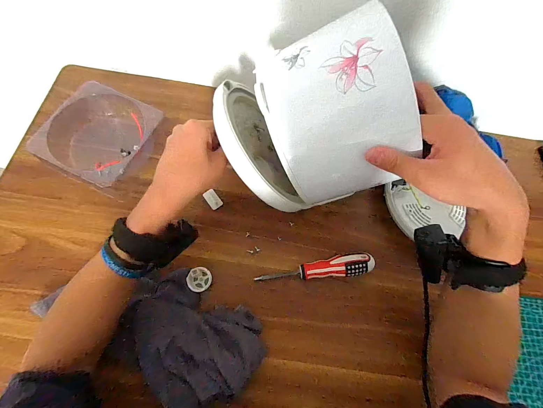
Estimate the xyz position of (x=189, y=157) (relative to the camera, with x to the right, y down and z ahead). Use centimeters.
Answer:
(-10.0, -5.7, 30.8)

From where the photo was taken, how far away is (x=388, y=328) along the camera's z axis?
0.370 m

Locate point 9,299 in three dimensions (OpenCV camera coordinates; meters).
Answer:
(-0.391, 0.142, 0.374)

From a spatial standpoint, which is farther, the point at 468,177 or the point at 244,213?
the point at 244,213

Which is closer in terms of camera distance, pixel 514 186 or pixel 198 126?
pixel 514 186

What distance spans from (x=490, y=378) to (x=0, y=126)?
1920 millimetres

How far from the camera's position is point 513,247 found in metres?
0.242

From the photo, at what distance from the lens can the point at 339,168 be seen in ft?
0.921

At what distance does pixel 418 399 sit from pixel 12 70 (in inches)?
76.43

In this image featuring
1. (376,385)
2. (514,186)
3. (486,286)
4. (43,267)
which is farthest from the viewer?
(43,267)

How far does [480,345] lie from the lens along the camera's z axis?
291 mm

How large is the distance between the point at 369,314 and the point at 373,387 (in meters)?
0.094

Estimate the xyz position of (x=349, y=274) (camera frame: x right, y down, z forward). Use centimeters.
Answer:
(11.8, 10.7, 37.9)

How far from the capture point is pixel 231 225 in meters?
0.423

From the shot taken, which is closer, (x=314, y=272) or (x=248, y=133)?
(x=248, y=133)

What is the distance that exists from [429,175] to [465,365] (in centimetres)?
23.8

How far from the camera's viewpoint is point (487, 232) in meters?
0.245

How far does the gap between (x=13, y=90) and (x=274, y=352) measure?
1.758 m

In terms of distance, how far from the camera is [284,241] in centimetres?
42.1

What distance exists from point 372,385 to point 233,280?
0.245 m

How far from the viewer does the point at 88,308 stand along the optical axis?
0.303 metres

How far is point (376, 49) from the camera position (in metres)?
0.230

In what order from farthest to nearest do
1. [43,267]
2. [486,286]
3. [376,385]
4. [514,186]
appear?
[43,267] → [376,385] → [486,286] → [514,186]
